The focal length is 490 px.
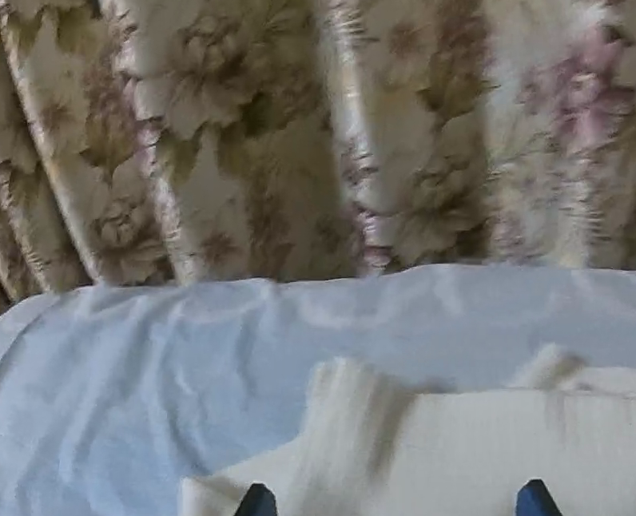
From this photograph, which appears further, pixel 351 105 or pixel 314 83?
pixel 314 83

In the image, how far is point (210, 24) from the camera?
464 millimetres

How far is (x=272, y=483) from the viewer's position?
0.20 m

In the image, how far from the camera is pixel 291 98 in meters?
0.56

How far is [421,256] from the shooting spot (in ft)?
1.89

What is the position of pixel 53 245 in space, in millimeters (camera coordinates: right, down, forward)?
(-367, -34, 613)

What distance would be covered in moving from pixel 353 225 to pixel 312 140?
0.383ft

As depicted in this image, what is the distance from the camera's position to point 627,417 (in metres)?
0.20

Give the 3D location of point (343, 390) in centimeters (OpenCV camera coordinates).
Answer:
(1.1, 6.0, 21.6)

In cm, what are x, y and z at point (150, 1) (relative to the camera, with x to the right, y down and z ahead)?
(-16.5, -25.1, 40.7)

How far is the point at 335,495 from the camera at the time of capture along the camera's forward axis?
19.5 centimetres

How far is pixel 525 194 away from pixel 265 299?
33.2 centimetres

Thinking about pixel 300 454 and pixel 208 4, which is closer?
pixel 300 454

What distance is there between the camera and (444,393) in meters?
0.23

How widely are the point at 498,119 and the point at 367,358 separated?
360 mm

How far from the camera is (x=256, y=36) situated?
520mm

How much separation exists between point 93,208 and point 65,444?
0.40m

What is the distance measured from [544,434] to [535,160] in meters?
0.36

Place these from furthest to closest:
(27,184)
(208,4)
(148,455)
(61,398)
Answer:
(27,184) → (208,4) → (61,398) → (148,455)

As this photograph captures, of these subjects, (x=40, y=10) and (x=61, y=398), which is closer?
(x=61, y=398)

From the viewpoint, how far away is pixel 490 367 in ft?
0.81

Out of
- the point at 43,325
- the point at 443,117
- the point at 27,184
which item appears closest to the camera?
the point at 43,325

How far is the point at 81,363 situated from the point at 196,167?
0.25 meters
